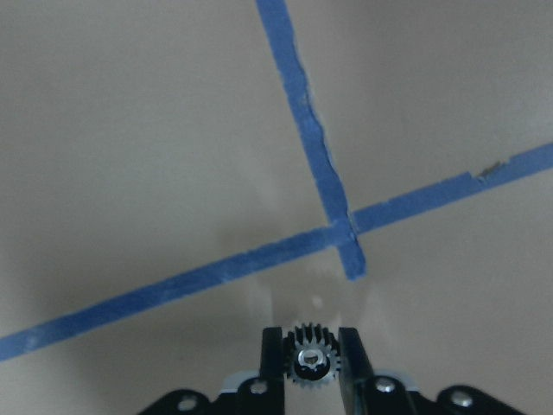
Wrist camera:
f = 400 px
Prompt: what is distance of the spot at pixel (522, 105) to the camera
Response: 6.1 inches

Prompt: What distance is the spot at pixel (137, 60) from the camera at?
Response: 5.7 inches

Prompt: Tell me how far into the scene the spot at pixel (214, 92) sits, measured from the camera.
Response: 5.9 inches

Prompt: How far off is the spot at pixel (245, 188) from whoever took this picture?
Response: 6.2 inches

